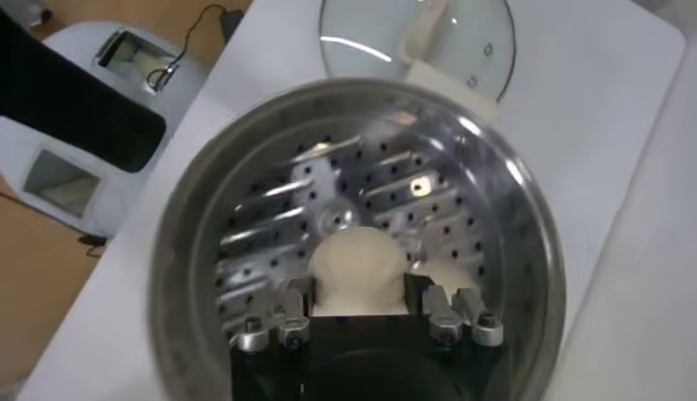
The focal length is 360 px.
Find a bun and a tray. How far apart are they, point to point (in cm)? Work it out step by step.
Bun: at (354, 265), depth ≈ 22.1 cm
Tray: at (277, 219), depth ≈ 32.5 cm
Gap across the image ≈ 7.3 cm
Depth gap = 32.5 - 22.1 = 10.4 cm
Straight-line distance = √(gap across the image² + depth gap²) = √(7.3² + 10.4²) = 12.7 cm
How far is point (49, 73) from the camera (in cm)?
69.9
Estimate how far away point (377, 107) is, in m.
0.31
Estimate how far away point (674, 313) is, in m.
0.51
